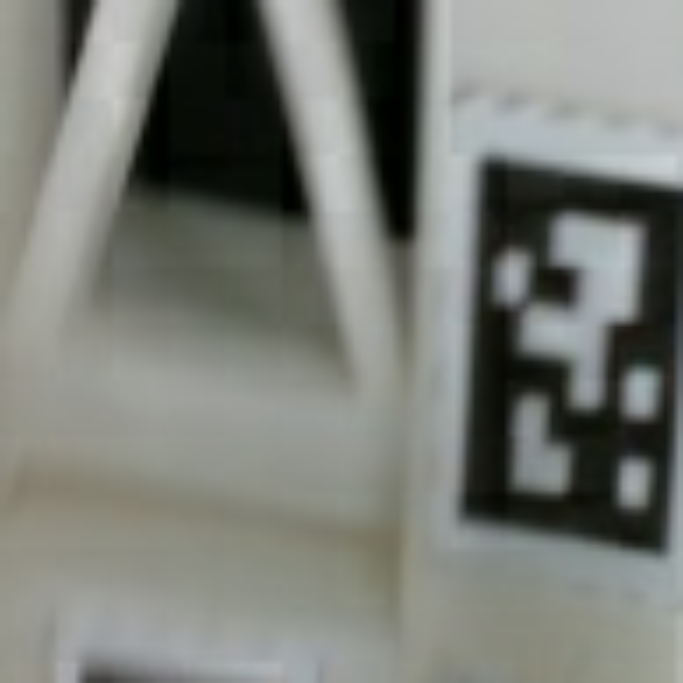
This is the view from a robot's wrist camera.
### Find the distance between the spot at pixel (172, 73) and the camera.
7.8 inches.

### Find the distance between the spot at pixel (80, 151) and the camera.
4.3 inches.

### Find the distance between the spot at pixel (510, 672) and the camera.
4.1 inches.

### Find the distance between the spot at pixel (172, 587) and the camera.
4.2 inches.

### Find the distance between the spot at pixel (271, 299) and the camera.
4.8 inches.

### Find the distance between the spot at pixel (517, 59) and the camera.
3.8 inches.

